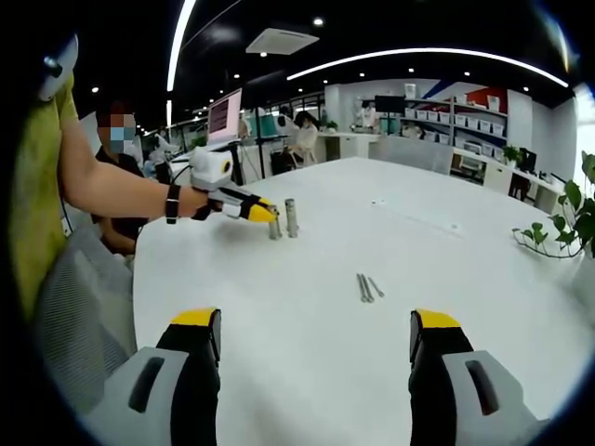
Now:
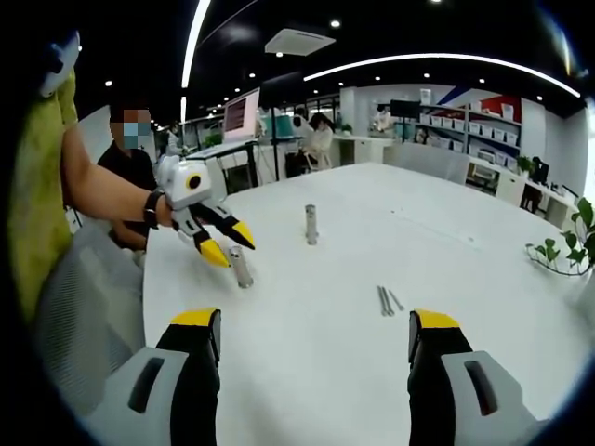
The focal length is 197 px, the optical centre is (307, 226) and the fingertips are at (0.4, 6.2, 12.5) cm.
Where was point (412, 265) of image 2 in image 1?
[394, 253]
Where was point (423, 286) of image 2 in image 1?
[405, 273]
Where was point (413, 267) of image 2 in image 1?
[395, 255]
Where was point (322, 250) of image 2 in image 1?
[304, 243]
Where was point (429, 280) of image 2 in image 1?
[412, 267]
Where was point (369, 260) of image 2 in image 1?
[350, 250]
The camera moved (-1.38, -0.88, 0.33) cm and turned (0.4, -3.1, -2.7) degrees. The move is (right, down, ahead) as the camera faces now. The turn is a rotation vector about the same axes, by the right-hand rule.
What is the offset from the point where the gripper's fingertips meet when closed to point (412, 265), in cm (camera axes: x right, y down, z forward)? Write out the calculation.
Match in image 1: (394, 253)
Lens distortion: too large to triangulate
Estimated depth ≈ 29.7 cm
Right of the camera ≈ 17.8 cm
Down from the camera ≈ 6.6 cm
Offset = (right, down, depth) − fingertips = (17.8, 6.6, 29.7) − (0.4, 6.2, 12.5) = (17.4, 0.4, 17.2) cm
Is that point where the fingertips would close? no
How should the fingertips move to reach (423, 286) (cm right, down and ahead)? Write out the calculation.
Match in image 1: (405, 273)
Lens distortion: too large to triangulate
Estimated depth ≈ 25.1 cm
Right of the camera ≈ 17.5 cm
Down from the camera ≈ 9.1 cm
Offset = (right, down, depth) − fingertips = (17.5, 9.1, 25.1) − (0.4, 6.2, 12.5) = (17.1, 2.9, 12.6) cm
Is that point where the fingertips would close? no
